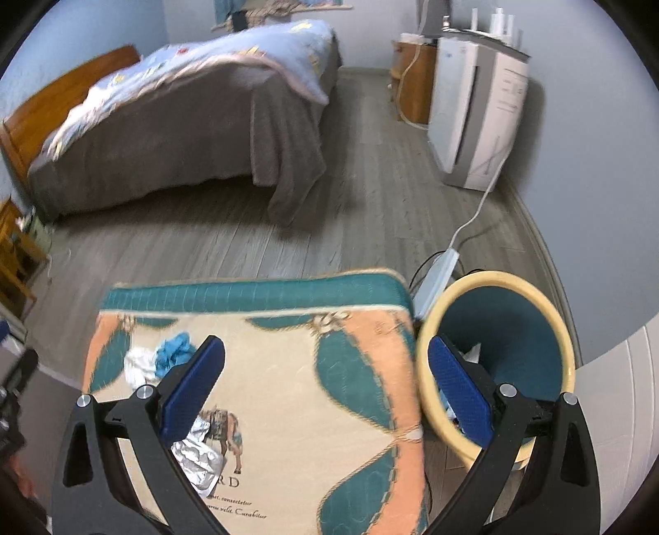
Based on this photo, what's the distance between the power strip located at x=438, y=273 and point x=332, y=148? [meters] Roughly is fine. 0.76 meters
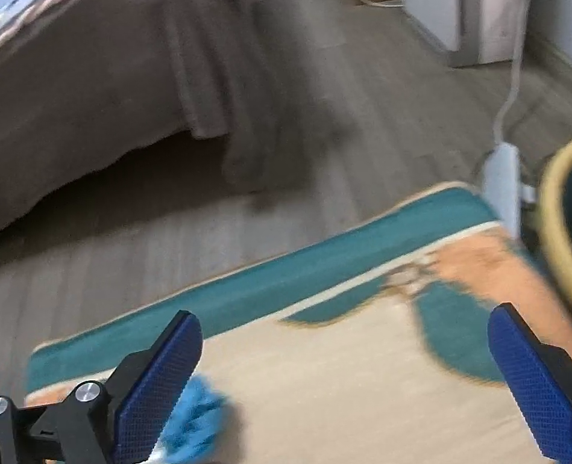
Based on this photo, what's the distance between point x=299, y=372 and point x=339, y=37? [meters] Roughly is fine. 1.12 meters
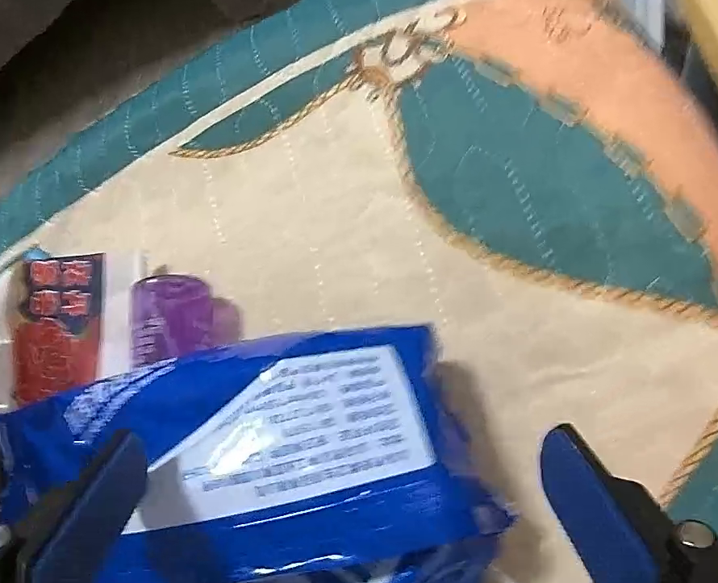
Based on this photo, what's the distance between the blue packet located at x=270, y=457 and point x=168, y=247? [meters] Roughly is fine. 0.13 meters
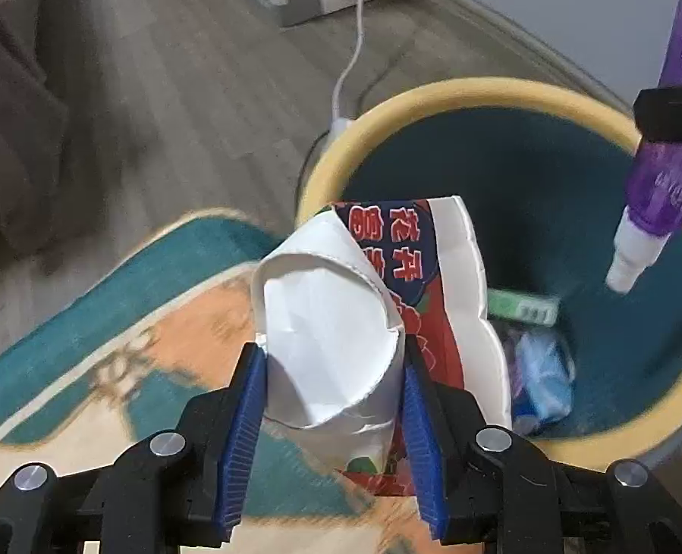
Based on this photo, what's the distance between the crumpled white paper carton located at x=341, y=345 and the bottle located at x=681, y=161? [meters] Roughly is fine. 0.13 meters
